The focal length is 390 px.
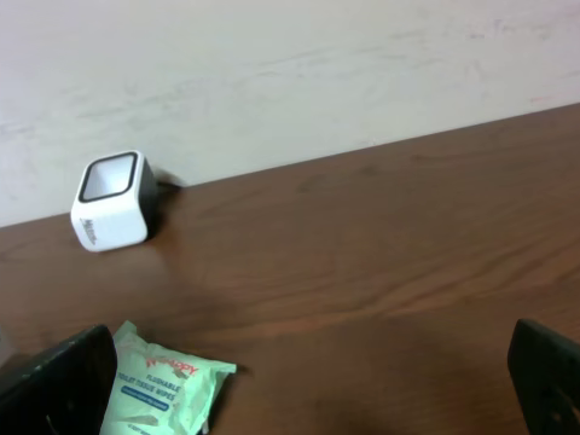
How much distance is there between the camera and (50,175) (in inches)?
24.26

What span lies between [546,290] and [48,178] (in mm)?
668

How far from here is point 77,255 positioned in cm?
52.1

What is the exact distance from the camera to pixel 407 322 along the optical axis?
30.8 cm

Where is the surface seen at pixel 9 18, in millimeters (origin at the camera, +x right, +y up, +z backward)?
(-355, 252, -508)

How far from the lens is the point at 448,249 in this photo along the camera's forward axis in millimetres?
368

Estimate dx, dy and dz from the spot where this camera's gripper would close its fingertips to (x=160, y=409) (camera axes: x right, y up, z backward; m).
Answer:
(-0.088, -0.089, -0.161)

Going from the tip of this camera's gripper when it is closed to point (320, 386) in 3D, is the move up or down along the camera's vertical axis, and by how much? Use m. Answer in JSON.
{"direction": "down", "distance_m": 0.085}

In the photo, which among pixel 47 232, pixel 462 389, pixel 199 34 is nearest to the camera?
pixel 462 389

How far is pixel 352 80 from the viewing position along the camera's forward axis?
0.558 meters

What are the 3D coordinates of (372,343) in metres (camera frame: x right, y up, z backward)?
(0.064, -0.097, -0.298)

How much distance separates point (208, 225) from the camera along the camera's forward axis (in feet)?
1.683

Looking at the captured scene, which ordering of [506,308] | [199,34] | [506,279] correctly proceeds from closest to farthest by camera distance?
[506,308], [506,279], [199,34]

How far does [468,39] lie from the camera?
0.536m

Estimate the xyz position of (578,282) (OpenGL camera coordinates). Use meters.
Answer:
(0.231, -0.052, -0.302)

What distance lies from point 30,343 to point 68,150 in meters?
0.314

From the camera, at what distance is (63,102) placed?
56.1 centimetres

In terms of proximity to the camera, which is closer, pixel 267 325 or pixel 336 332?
pixel 336 332

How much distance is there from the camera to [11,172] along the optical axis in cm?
61.1

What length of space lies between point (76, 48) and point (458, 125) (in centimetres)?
55.5

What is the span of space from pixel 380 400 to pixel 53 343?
310 mm

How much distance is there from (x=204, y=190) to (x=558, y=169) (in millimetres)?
476

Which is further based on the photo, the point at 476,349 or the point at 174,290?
the point at 174,290

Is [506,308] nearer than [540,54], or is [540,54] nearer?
[506,308]

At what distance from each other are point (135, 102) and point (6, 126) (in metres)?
0.192

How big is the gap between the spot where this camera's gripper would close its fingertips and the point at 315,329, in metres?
0.237

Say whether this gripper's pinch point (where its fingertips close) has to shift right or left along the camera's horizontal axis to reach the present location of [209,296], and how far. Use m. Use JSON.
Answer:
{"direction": "left", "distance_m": 0.082}
